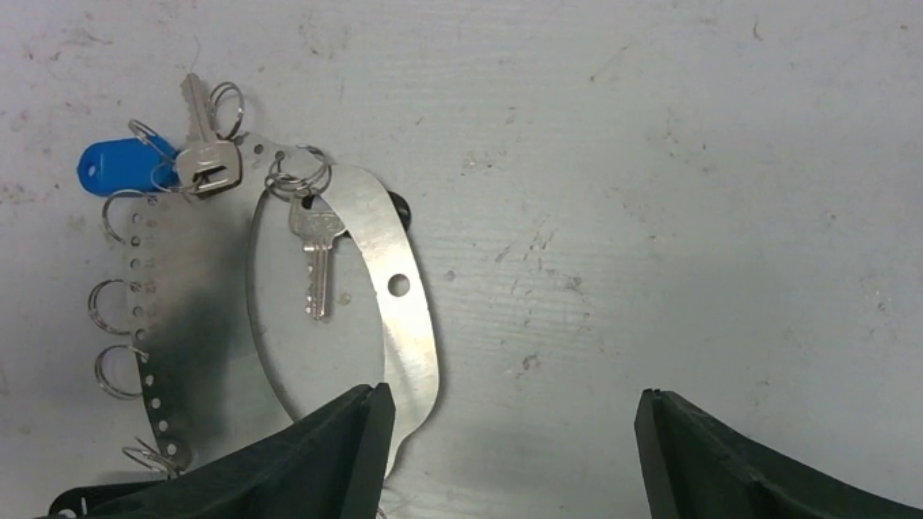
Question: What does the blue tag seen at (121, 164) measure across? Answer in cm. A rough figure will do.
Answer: 2 centimetres

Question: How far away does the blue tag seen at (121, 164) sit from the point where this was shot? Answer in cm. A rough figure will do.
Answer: 24 centimetres

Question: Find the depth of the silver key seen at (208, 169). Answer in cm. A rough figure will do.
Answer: 24 centimetres

